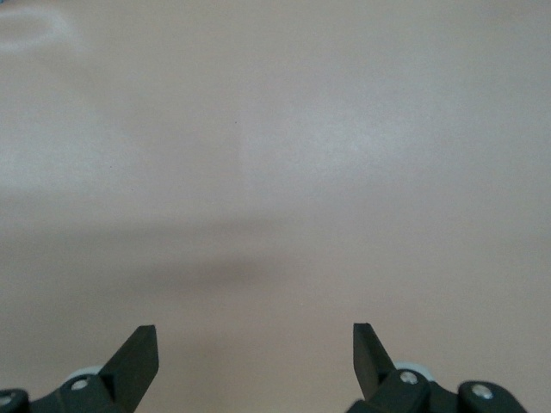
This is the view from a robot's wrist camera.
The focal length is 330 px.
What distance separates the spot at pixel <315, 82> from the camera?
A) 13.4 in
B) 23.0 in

B

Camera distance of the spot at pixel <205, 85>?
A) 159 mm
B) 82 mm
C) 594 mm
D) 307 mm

C

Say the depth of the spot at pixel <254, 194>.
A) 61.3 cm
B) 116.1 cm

A

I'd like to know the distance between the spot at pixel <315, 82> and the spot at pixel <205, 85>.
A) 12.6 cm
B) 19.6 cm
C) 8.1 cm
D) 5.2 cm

B

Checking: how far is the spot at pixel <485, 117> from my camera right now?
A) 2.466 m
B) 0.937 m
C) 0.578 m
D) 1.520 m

C

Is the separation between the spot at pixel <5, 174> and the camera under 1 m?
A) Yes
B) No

A

